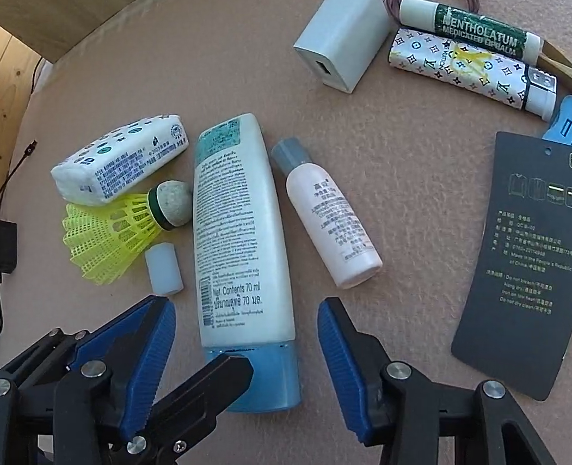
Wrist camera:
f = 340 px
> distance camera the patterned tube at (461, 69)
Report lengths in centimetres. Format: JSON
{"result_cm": 12.1}
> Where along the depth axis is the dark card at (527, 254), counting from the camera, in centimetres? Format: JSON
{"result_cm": 10.7}
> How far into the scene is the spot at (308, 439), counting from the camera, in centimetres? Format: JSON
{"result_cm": 13.8}
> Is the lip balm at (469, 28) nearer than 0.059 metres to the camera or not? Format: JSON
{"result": false}
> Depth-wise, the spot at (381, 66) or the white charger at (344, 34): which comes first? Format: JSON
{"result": "white charger at (344, 34)"}
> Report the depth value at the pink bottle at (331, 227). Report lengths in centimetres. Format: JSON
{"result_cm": 13.2}
